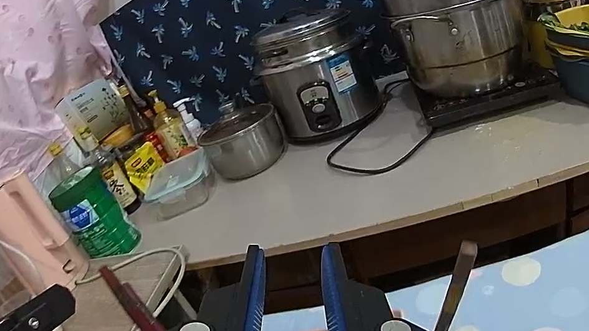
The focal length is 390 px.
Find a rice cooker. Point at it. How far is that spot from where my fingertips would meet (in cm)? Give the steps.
Where the fingertips would meet: at (294, 269), depth: about 12.9 cm
Rice cooker: at (315, 74), depth: about 76.6 cm
Forward = object depth - fingertip depth = 76.6 - 12.9 = 63.7 cm
Right of the fingertips: about 4.6 cm
Down from the fingertips: about -21.4 cm
Straight-line distance = sqrt(forward^2 + right^2 + down^2) = sqrt(63.7^2 + 4.6^2 + (-21.4)^2) = 67.4 cm
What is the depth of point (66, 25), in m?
0.91
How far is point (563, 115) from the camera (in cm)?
55.1
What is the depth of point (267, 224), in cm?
64.3
